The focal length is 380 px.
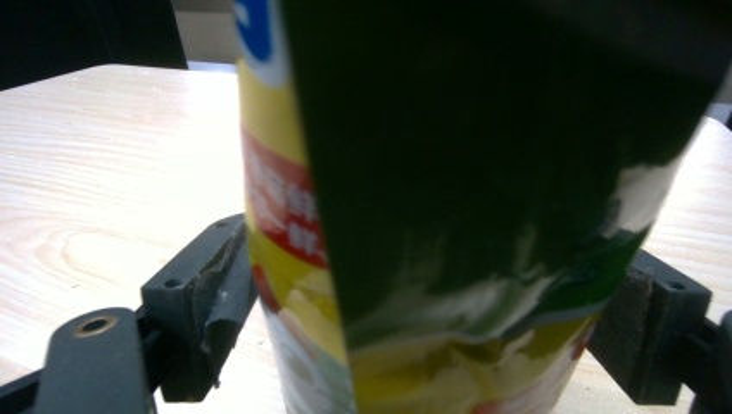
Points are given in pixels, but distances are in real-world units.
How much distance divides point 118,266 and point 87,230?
0.049 m

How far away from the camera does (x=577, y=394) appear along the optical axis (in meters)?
0.143

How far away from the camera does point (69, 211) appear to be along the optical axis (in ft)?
0.819

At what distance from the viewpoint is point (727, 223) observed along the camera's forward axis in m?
0.230

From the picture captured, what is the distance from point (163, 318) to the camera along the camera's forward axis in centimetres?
6.4

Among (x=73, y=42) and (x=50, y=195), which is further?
(x=73, y=42)

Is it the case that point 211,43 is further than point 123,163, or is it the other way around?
point 211,43

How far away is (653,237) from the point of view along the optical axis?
0.721ft

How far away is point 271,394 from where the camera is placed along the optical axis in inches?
5.72

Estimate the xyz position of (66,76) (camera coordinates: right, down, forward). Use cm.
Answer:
(-41.4, -18.0, 51.6)

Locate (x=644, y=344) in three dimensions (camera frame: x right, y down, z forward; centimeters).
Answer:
(5.1, 2.5, 6.9)

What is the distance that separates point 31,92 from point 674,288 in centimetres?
63.1

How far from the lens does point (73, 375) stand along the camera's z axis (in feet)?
0.164

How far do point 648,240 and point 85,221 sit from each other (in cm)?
34.6

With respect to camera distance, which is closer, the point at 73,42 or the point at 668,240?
the point at 668,240

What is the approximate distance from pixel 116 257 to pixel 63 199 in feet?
0.311

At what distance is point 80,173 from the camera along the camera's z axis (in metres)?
0.293
